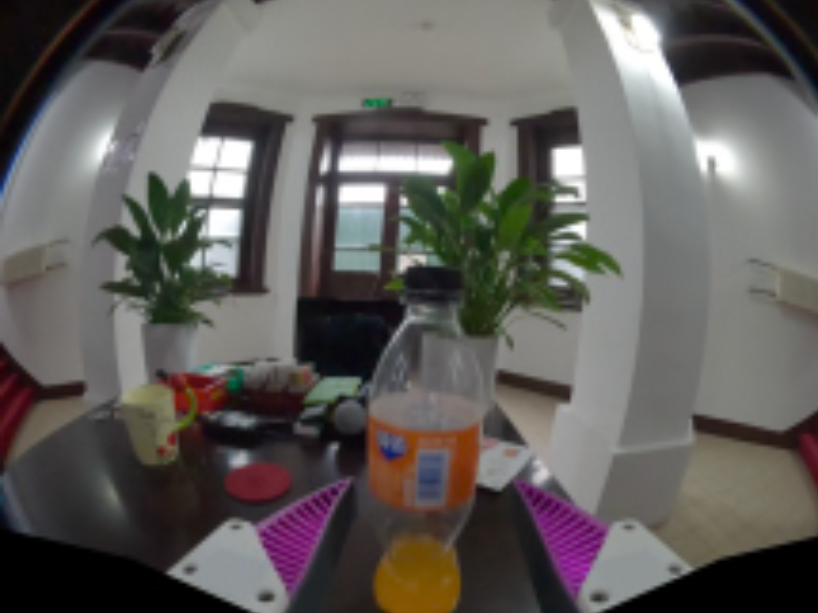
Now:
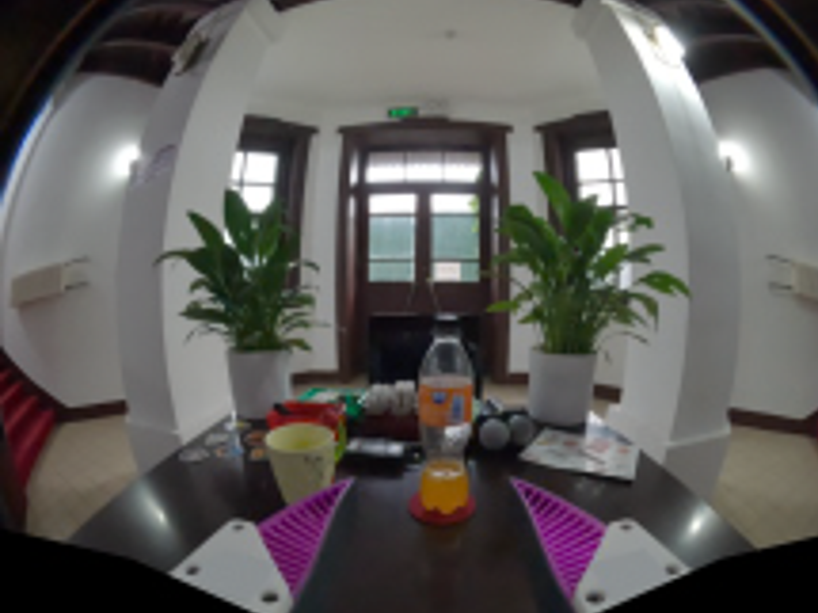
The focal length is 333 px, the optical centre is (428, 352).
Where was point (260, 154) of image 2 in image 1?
[236, 141]
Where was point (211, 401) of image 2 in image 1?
hidden
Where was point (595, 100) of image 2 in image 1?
[571, 94]
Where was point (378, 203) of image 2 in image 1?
[348, 192]
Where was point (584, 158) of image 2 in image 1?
[560, 154]
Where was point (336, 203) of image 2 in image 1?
[305, 191]
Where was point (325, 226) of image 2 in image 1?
[292, 214]
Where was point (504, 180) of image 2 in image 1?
hidden
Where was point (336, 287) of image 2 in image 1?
[299, 275]
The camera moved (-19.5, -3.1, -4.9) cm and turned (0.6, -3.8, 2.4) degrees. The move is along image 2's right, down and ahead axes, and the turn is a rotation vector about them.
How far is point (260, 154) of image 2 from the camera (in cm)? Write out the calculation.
Same point in image 1: (236, 141)
Lens distortion: too large to triangulate
Estimated depth ≈ 298.1 cm
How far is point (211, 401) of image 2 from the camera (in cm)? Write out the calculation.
Same point in image 1: hidden, so can't triangulate
Estimated depth ≈ 134.2 cm
